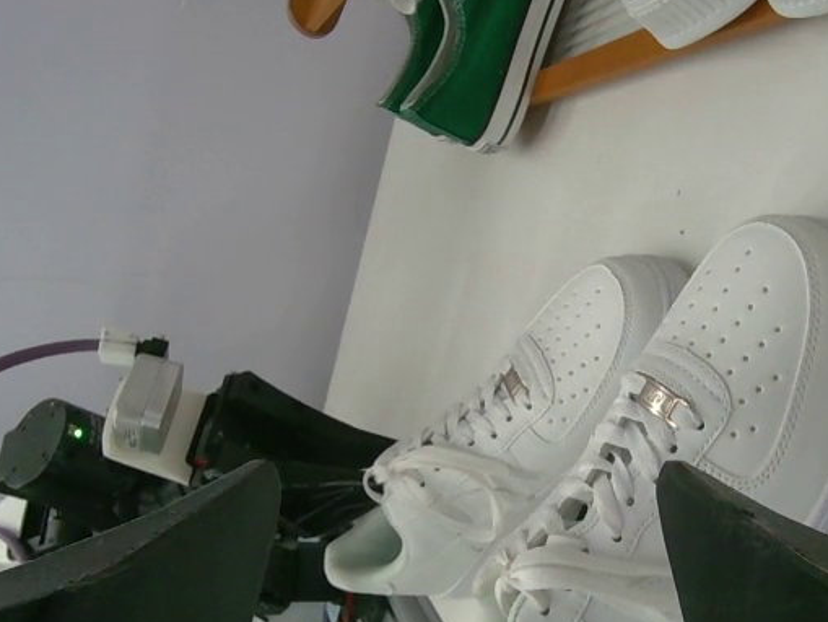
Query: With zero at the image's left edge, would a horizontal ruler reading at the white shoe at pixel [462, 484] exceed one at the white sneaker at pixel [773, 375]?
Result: no
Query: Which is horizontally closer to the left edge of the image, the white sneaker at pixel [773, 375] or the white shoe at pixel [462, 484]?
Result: the white shoe
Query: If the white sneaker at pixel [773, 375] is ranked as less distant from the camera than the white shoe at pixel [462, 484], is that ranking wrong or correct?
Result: correct
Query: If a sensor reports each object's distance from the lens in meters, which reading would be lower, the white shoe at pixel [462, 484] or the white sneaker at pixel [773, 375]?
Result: the white sneaker
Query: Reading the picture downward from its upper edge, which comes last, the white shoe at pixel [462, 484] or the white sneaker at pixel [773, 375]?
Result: the white shoe
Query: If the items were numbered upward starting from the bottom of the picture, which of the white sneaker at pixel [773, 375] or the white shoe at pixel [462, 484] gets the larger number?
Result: the white sneaker
